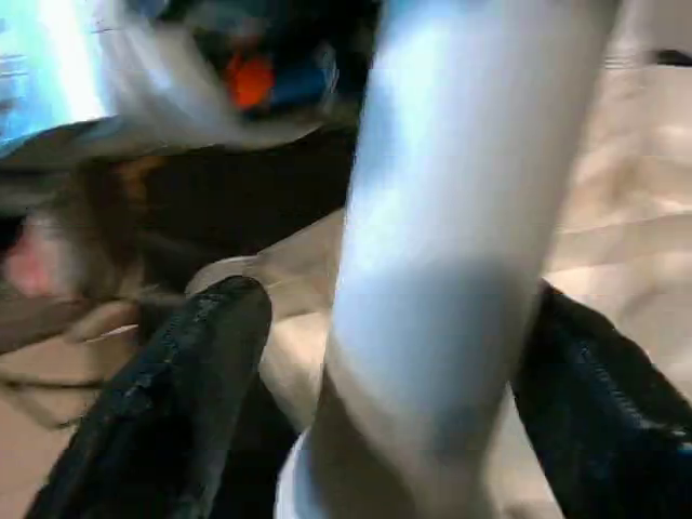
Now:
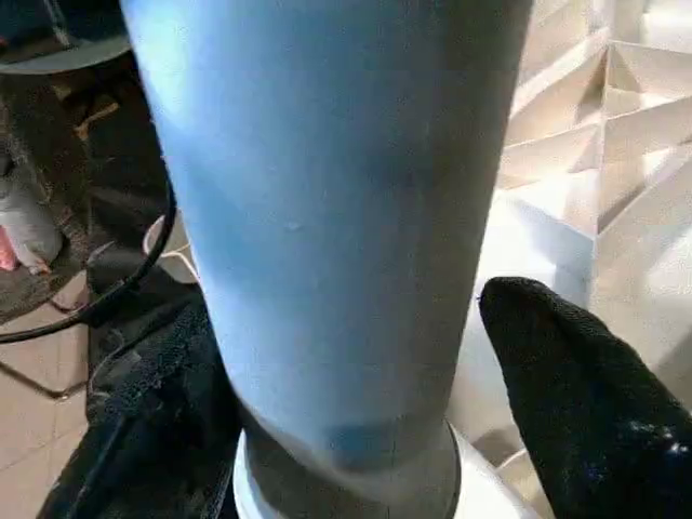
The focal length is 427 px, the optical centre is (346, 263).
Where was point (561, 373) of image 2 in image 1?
on the gripper
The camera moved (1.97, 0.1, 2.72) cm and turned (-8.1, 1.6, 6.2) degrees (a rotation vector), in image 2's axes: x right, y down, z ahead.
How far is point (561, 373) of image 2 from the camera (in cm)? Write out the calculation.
Match in image 1: it moves with the camera, so can't triangulate
Depth ~ 7.0 cm
